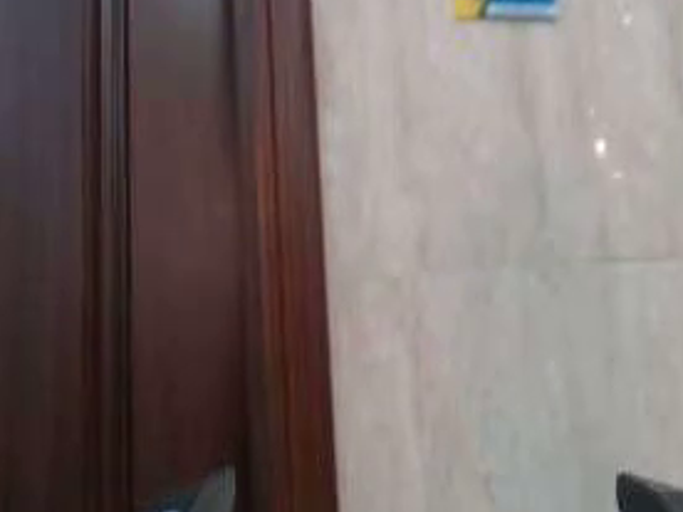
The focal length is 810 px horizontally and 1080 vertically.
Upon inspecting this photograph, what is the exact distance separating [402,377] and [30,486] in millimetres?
370

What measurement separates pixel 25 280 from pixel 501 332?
48.5 cm

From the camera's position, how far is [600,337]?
0.820 metres

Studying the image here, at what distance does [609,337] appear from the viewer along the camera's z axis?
2.696 feet

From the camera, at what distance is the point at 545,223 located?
833mm

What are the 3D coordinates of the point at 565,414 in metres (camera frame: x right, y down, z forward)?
(0.230, 0.119, 0.800)

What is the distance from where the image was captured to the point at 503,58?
859 millimetres

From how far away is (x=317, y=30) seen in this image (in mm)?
831

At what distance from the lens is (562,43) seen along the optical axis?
874mm

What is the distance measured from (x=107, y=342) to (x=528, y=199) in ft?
1.475

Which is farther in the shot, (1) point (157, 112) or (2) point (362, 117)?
(1) point (157, 112)

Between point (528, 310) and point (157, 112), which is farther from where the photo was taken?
point (157, 112)

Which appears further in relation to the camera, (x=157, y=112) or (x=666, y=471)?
(x=157, y=112)

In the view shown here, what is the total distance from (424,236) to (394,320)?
0.073 metres

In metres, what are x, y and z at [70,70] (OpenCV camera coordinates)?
(-0.290, -0.152, 0.883)

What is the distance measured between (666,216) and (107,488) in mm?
624

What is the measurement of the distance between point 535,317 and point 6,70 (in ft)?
1.948

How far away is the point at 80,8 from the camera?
0.898 meters

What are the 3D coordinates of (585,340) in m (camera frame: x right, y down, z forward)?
(0.256, 0.065, 0.817)

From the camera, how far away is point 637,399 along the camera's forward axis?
81.5 centimetres

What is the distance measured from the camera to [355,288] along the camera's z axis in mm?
788
